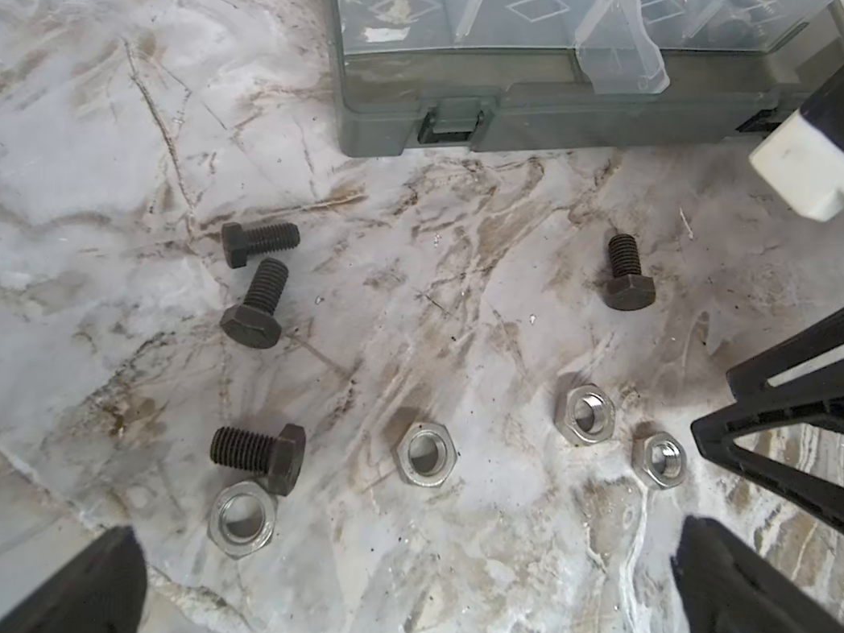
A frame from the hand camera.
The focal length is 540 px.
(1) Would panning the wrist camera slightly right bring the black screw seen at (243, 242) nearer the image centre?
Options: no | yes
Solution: no
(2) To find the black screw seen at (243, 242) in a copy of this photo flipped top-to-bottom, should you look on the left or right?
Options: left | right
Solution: left
